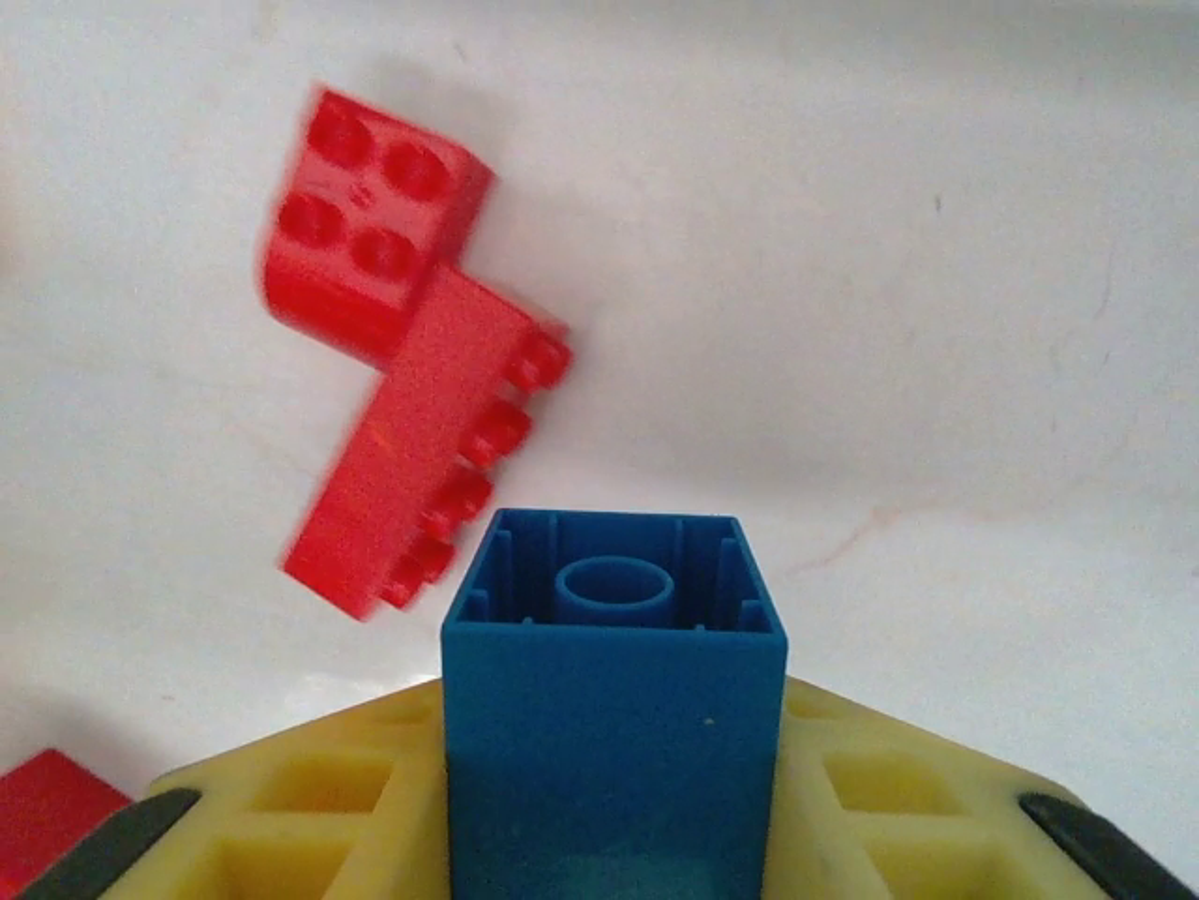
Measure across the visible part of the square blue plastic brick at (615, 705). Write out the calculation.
Physical span ~ 3.2 cm
Edge pixels: (444, 705), (780, 705)
Span in the image = 780 - 444 = 336 px
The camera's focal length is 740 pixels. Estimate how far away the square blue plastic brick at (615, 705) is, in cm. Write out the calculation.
Depth = focal length * physical span / span in the image = 740 * 3.2 / 336 = 7.0 cm
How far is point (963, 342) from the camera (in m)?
0.139
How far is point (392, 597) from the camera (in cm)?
13.5
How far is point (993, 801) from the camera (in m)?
0.063
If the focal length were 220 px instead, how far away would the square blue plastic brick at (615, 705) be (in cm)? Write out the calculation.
Depth = focal length * physical span / span in the image = 220 * 3.2 / 336 = 2.1 cm
